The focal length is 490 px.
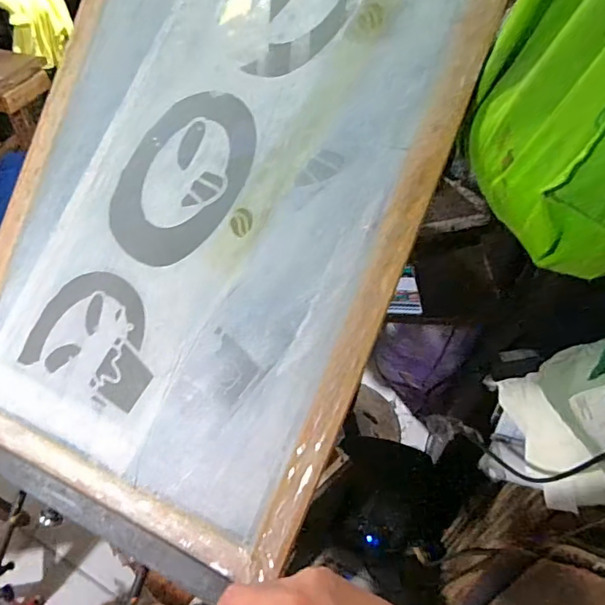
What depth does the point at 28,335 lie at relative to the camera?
645mm

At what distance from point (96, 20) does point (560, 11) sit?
570 millimetres

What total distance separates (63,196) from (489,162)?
0.544 meters

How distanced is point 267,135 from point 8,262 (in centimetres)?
41.7

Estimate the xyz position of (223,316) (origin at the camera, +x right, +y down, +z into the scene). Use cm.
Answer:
(-10.4, 1.9, 60.2)

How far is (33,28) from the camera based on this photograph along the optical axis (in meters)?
2.097

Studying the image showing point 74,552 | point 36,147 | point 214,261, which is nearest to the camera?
point 214,261

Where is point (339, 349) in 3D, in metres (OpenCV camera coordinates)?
(0.036, 0.056, 0.566)

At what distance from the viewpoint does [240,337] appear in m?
0.593

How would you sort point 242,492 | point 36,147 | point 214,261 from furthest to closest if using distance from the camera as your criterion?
point 36,147 → point 214,261 → point 242,492

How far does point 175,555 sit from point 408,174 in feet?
1.735

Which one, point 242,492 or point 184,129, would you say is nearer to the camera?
point 242,492

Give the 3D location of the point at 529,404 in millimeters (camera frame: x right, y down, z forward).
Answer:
(336, 163, 812)

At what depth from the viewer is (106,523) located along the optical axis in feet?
1.864

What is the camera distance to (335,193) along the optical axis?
599 millimetres

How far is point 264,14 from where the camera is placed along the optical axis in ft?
2.227

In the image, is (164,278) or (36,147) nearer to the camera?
(164,278)

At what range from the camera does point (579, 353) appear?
0.721m

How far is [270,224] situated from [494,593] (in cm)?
68.9

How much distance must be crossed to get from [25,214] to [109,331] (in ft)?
0.756

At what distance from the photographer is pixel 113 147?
667mm

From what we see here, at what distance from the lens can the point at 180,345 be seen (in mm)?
602

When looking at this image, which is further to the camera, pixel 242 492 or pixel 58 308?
pixel 58 308
